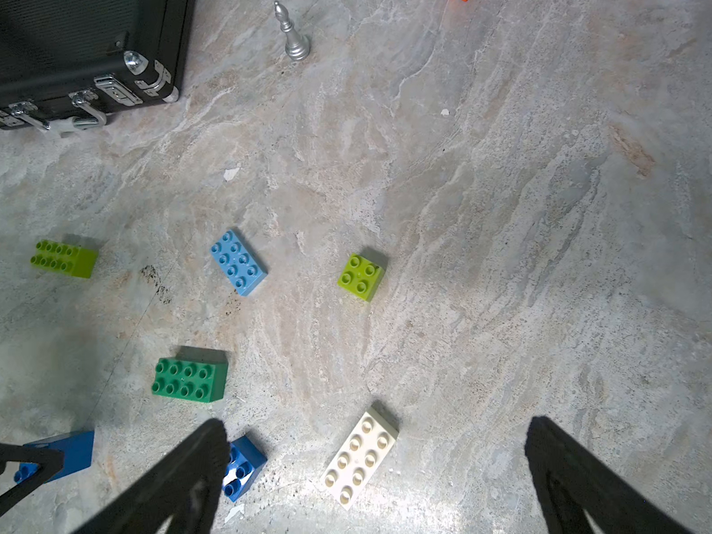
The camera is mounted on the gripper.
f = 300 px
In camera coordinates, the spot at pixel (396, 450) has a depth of 26 cm.
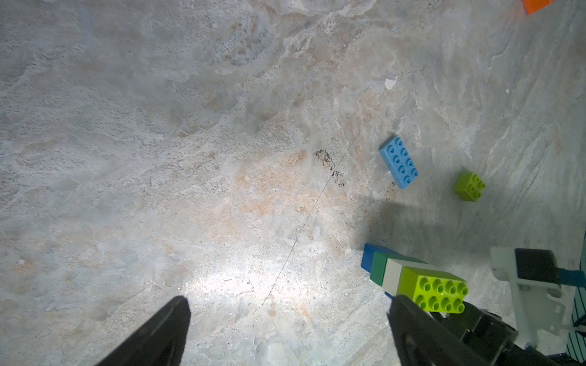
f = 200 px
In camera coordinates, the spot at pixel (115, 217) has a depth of 20 cm.
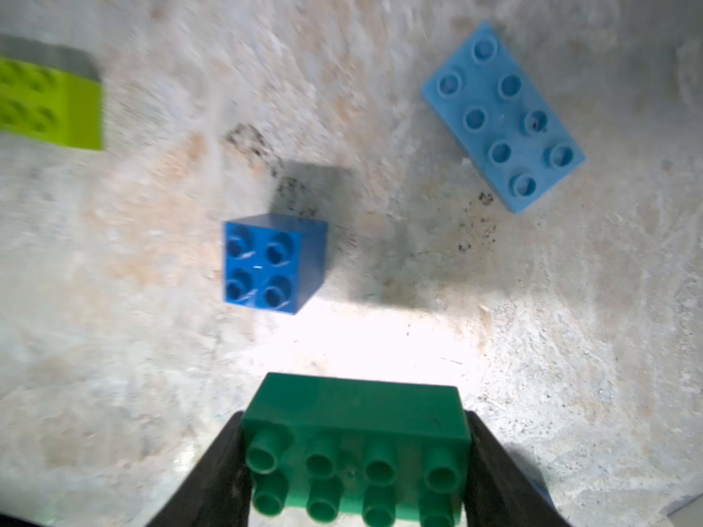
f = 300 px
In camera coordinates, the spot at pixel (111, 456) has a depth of 21 cm.
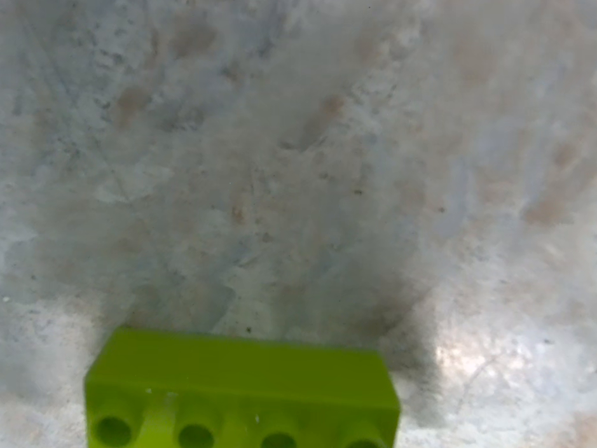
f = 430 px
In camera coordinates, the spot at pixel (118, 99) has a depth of 8 cm.
